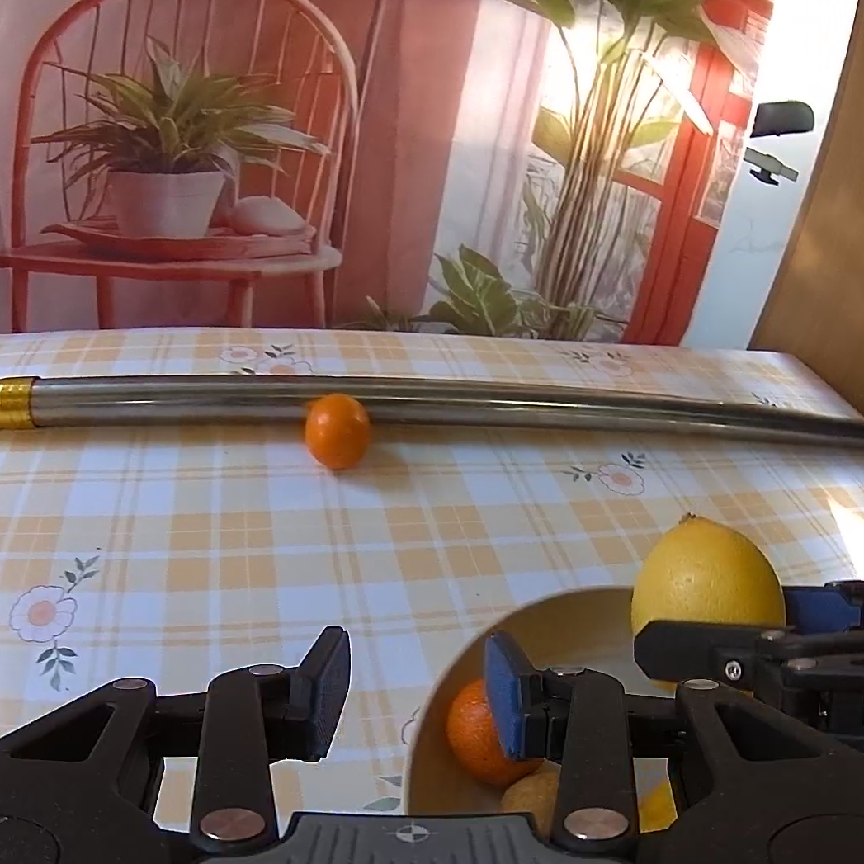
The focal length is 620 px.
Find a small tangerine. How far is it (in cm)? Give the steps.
Position in the image: (337, 432)
Endpoints: (337, 394), (337, 471)
Apparent size = 471 − 394 = 77 px
True size ≈ 4.1 cm
Distance from the camera = focal length × true size ÷ apparent size = 620 × 4.1 ÷ 77 = 33.0 cm
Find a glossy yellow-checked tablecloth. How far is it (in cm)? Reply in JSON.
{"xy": [178, 549], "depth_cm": 26.9}
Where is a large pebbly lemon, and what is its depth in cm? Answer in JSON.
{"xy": [706, 582], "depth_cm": 17.8}
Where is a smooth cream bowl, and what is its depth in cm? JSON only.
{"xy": [426, 751], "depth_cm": 18.6}
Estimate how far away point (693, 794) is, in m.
0.072
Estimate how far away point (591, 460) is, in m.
0.375
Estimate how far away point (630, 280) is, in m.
0.756
